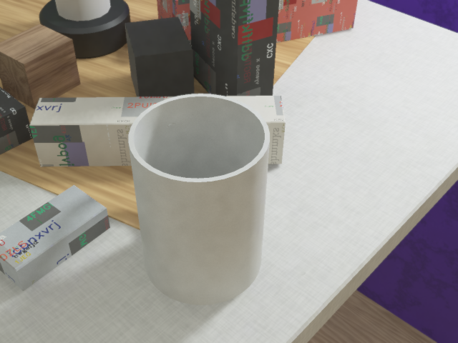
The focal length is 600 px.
What is the distance between the camera and the mug at (202, 214)? Answer in a sentence. -> The mug at (202, 214) lies at roughly 0.339 m from the camera.
What's the depth to pixel (217, 163)? Answer in a sentence. -> The camera's distance to pixel (217, 163) comes out to 0.418 m.
Estimate the camera's range to the box at (50, 236). Answer in a sentence. -> Looking through the camera, the box at (50, 236) is about 0.411 m away.
